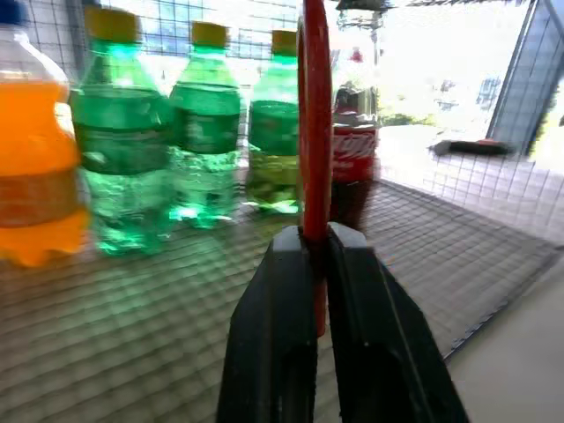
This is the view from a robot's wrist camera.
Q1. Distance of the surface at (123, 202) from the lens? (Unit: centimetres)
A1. 22.7cm

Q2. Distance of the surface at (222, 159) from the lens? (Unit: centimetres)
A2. 28.5cm

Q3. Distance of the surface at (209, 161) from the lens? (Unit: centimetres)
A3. 28.0cm

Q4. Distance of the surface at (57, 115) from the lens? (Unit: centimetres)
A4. 20.7cm

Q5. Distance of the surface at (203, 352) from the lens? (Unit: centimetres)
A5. 18.1cm

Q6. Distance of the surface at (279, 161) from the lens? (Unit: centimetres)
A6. 31.7cm

